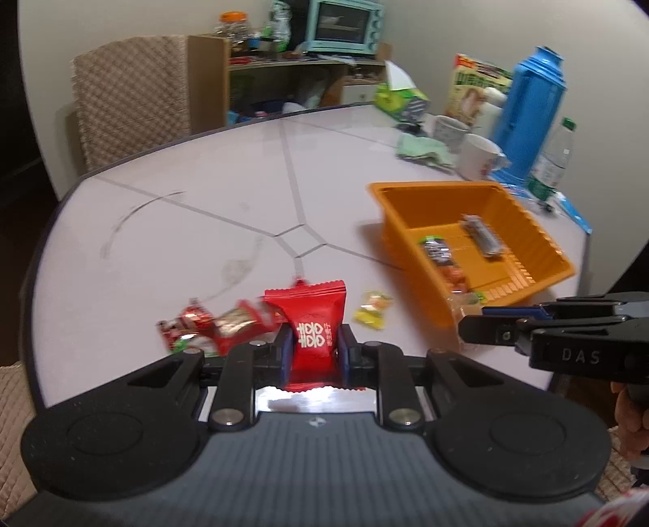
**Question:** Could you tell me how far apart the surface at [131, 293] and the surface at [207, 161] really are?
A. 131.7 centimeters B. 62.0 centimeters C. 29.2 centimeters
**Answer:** C

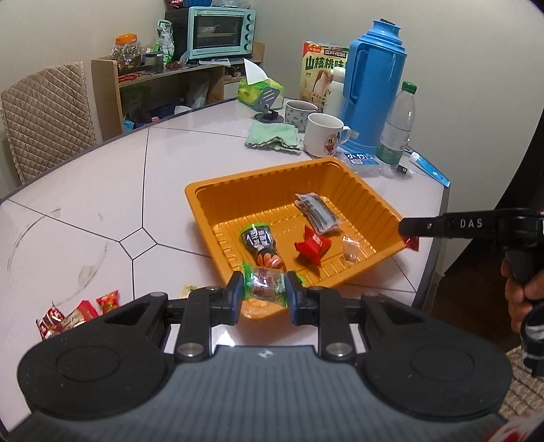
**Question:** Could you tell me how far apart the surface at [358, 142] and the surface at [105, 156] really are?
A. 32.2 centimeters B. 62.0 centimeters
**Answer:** B

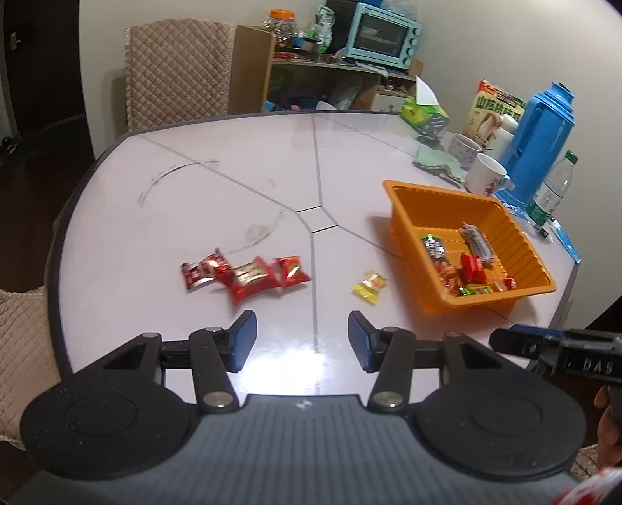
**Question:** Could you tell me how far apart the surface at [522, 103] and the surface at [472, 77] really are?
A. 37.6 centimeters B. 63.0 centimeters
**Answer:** B

